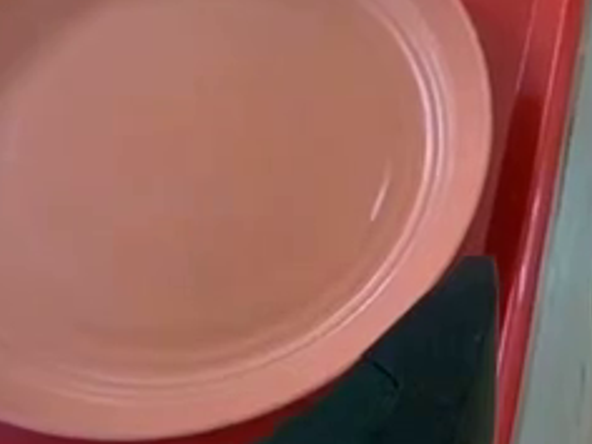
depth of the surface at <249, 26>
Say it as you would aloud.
three hundred seventy-seven millimetres
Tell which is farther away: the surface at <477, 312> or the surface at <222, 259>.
the surface at <222, 259>
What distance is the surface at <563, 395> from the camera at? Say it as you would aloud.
three hundred one millimetres
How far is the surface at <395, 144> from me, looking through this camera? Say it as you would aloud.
three hundred forty-three millimetres
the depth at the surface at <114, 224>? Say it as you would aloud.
three hundred fifty millimetres
